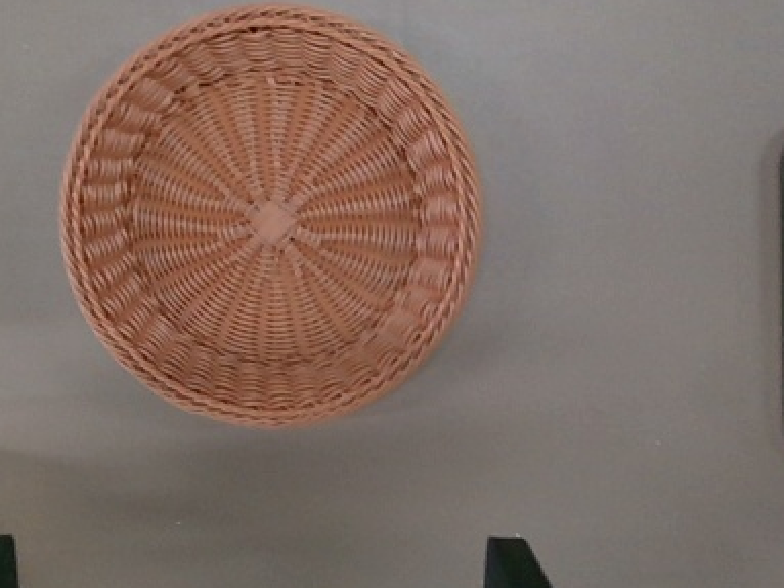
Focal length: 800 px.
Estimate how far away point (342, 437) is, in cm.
63.3
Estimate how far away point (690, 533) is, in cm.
63.8
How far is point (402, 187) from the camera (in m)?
0.59
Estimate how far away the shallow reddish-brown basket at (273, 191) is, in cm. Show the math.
True size ≈ 28.9 cm
Edges: (271, 7), (271, 425)
Size in pixels = 425 − 7 = 418 px
Distance from the camera = focal length × true size ÷ size in pixels = 800 × 28.9 ÷ 418 = 55.3 cm
